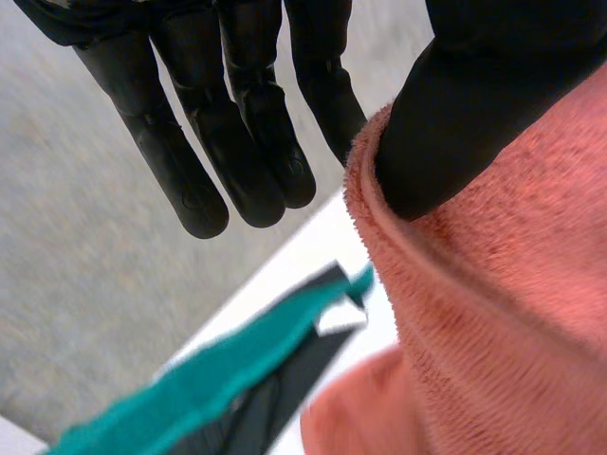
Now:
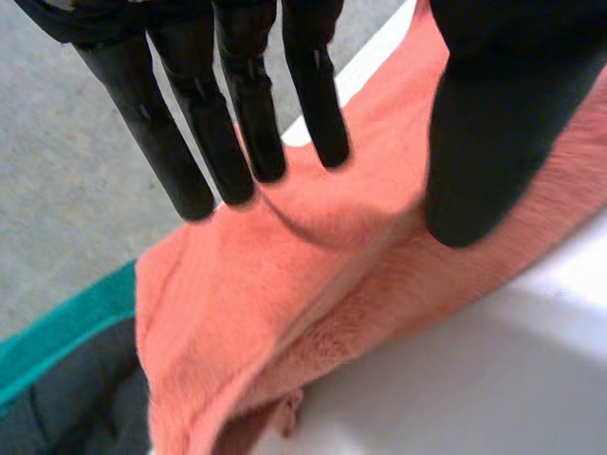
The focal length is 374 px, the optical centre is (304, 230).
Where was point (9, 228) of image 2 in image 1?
[68, 290]
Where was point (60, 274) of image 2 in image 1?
[106, 334]
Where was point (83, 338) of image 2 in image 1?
[176, 437]
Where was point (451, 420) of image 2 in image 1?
out of view
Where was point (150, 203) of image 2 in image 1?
[194, 270]
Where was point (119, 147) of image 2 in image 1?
[173, 219]
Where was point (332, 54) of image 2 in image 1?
hidden
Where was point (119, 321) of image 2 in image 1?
[207, 422]
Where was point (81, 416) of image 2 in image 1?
out of view
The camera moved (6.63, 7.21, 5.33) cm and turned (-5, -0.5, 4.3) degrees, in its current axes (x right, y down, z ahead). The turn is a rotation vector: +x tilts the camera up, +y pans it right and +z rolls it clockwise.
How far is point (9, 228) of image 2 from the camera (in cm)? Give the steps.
Match in image 1: (68, 290)
Lens distortion: small
With the camera's turn undone = (68, 290) rotated by (5, 0.5, -4.3) degrees = (79, 274)
Disparity in x = 79 - 9 = 70 px
Pixels from centre = 79 - 304 = -225 px
Depth = (focal length * move right - pixels from centre * move ahead) / disparity = (374 * 6.63 - (-225) * 5.33) / 70 = (2479.62 - (-1199.25)) / 70 = 3678.87 / 70 = 52.6 cm
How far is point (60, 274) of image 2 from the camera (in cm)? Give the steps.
Match in image 1: (106, 334)
Lens distortion: small
With the camera's turn undone = (106, 334) rotated by (5, 0.5, -4.3) degrees = (121, 313)
Disparity in x = 121 - 60 = 61 px
Pixels from centre = 121 - 304 = -183 px
Depth = (focal length * move right - pixels from centre * move ahead) / disparity = (374 * 6.63 - (-183) * 5.33) / 61 = (2479.62 - (-975.39)) / 61 = 3455.01 / 61 = 56.6 cm
